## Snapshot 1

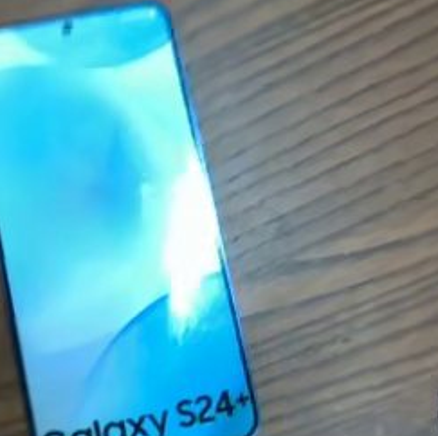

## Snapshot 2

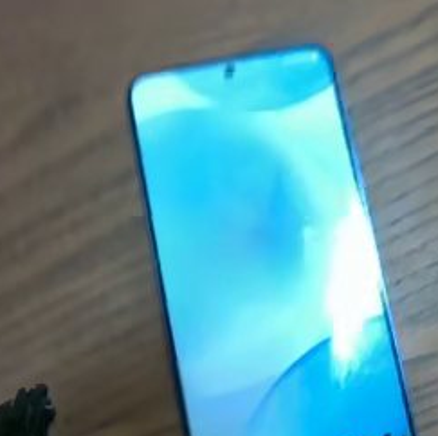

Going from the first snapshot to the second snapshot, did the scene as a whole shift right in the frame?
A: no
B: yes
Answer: B
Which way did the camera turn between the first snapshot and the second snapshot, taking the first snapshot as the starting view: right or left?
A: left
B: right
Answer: A
